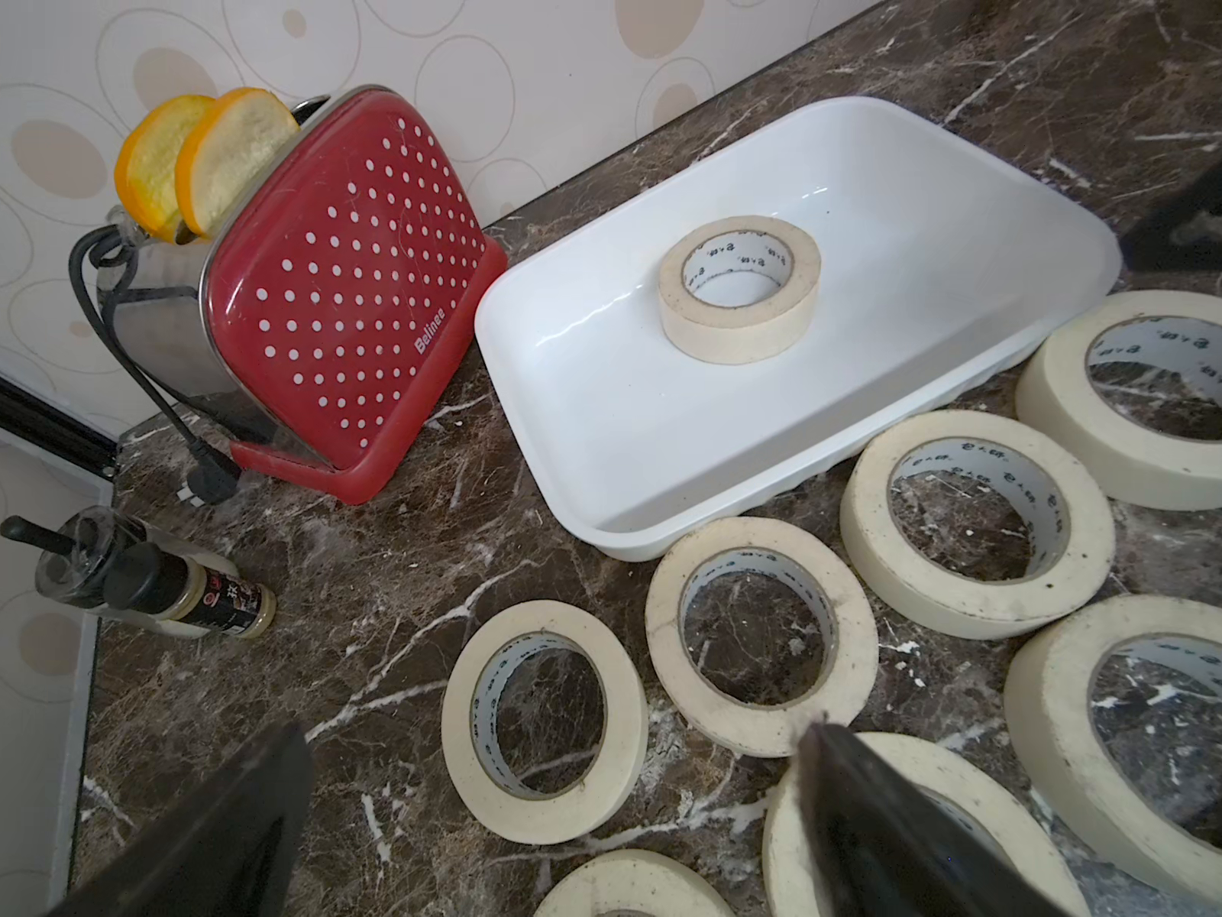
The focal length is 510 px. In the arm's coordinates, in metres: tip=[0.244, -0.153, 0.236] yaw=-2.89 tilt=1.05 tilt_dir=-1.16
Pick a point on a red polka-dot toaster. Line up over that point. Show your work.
Red polka-dot toaster: at (352, 269)
Going straight down, the gripper lands at: (664, 782)
Gap right in the picture ≈ -0.166 m
Gap up in the picture ≈ 0.283 m
Picture right, in the arm's axes = (cos(yaw), sin(yaw)) = (cos(-2.89), sin(-2.89)) = (-0.969, -0.249)
Picture up, in the arm's axes = (-sin(yaw), cos(yaw)) = (0.249, -0.969)
Move = gap right × picture right + gap up × picture up = -0.166 × (-0.969, -0.249) + 0.283 × (0.249, -0.969) = (0.231, -0.233) m
New position = tip + move = (0.244, -0.153) + (0.231, -0.233) = (0.475, -0.386) m
Length of the move = √(0.231² + (-0.233)²) = 0.328 m
Lined up before moving (within 0.02 m)? 0.328 ≥ 0.02, so no
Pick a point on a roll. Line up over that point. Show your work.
Roll: at (973, 444)
Going straight down, the gripper lands at: (664, 782)
Gap right in the picture ≈ 0.195 m
Gap up in the picture ≈ 0.151 m
Picture right, in the arm's axes = (cos(yaw), sin(yaw)) = (cos(-2.89), sin(-2.89)) = (-0.969, -0.249)
Picture up, in the arm's axes = (-sin(yaw), cos(yaw)) = (0.249, -0.969)
Move = gap right × picture right + gap up × picture up = 0.195 × (-0.969, -0.249) + 0.151 × (0.249, -0.969) = (-0.151, -0.195) m
New position = tip + move = (0.244, -0.153) + (-0.151, -0.195) = (0.093, -0.348) m
Length of the move = √((-0.151)² + (-0.195)²) = 0.247 m
Lined up before moving (within 0.02 m)? 0.247 ≥ 0.02, so no
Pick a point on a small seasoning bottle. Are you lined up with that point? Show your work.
Small seasoning bottle: at (158, 584)
Going straight down, the gripper lands at: (664, 782)
Gap right in the picture ≈ -0.295 m
Gap up in the picture ≈ 0.102 m
Picture right, in the arm's axes = (cos(yaw), sin(yaw)) = (cos(-2.89), sin(-2.89)) = (-0.969, -0.249)
Picture up, in the arm's axes = (-sin(yaw), cos(yaw)) = (0.249, -0.969)
Move = gap right × picture right + gap up × picture up = -0.295 × (-0.969, -0.249) + 0.102 × (0.249, -0.969) = (0.311, -0.025) m
New position = tip + move = (0.244, -0.153) + (0.311, -0.025) = (0.555, -0.178) m
Length of the move = √(0.311² + (-0.025)²) = 0.312 m
Lined up (within 0.02 m)? 0.312 ≥ 0.02, so no
